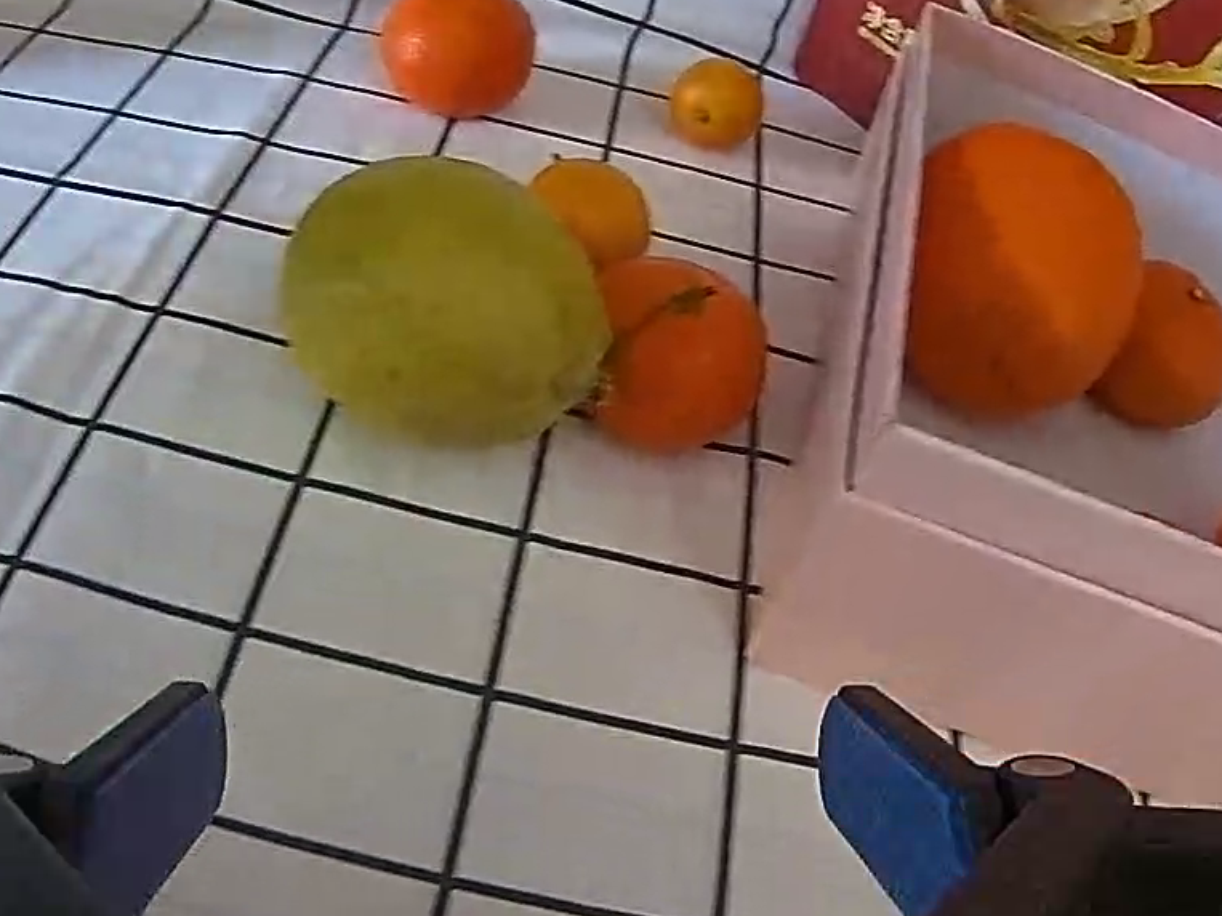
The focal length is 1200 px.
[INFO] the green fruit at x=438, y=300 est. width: 6.7 centimetres
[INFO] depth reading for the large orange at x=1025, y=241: 26.1 centimetres
